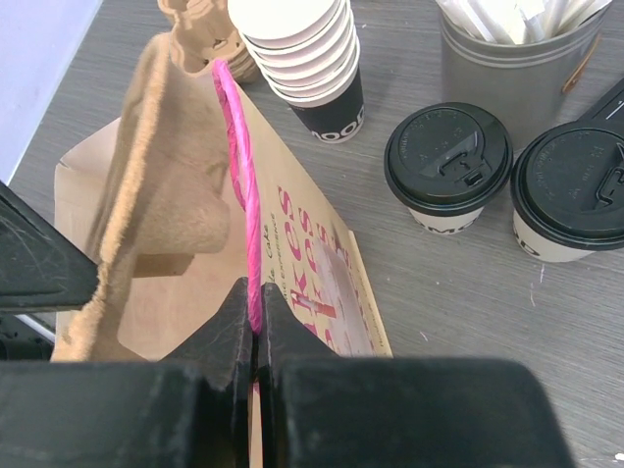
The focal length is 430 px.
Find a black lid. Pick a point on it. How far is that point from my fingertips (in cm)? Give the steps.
Where the fingertips would meet: pixel (257, 292), depth ≈ 14.9 cm
Black lid: pixel (448, 156), depth ≈ 30.9 cm
Ahead = object depth - fingertip depth = 30.9 - 14.9 = 16.0 cm
Right of the fingertips ≈ 13.7 cm
Down from the fingertips ≈ -8.0 cm
Distance = √(ahead² + right² + down²) = √(16.0² + 13.7² + (-8.0)²) = 22.5 cm
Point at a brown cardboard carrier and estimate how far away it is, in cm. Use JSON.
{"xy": [147, 211], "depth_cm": 14.1}
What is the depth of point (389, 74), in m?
0.475
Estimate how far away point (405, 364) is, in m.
0.035
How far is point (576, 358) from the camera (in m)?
0.341
